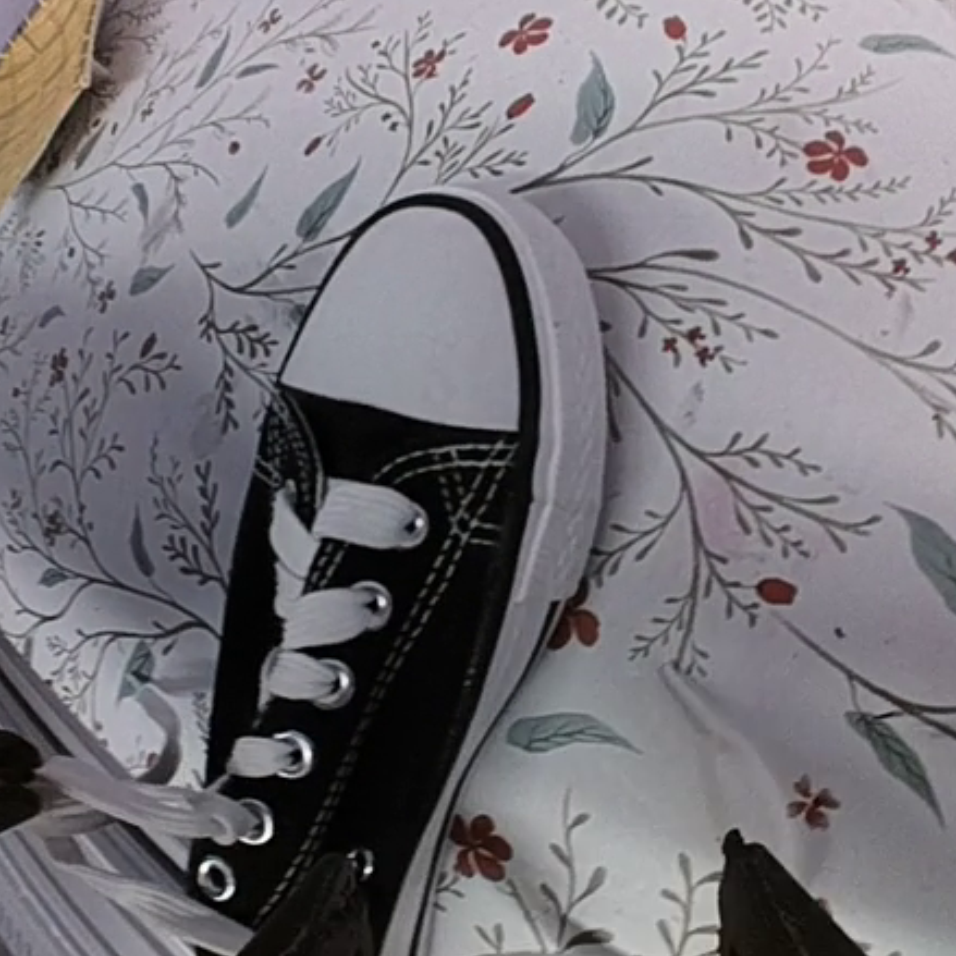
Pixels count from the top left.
**To point the jaws dead-on at the shoe at x=417, y=530, how much should they move horizontally and vertically in the tool frame in cm? Answer in a sentence.**
The offset is 2.3 cm left and 2.4 cm up.

**What is the depth gap between the gripper fingertips and the shoe at x=417, y=530, along the approach direction only in cm? Answer in a sentence.**
That'd be 6.1 cm.

